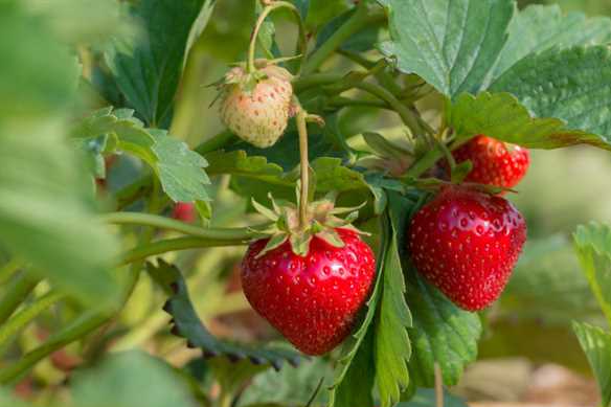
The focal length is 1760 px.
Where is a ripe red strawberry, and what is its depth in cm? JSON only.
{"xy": [310, 289], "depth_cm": 45.7}
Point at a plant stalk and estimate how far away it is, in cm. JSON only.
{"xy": [177, 226], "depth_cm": 44.9}
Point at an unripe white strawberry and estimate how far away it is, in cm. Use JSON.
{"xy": [257, 104], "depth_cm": 44.6}
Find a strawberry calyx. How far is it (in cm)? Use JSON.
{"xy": [304, 232], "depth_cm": 45.7}
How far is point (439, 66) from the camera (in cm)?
47.3
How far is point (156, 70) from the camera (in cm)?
50.2
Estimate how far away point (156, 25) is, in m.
0.506
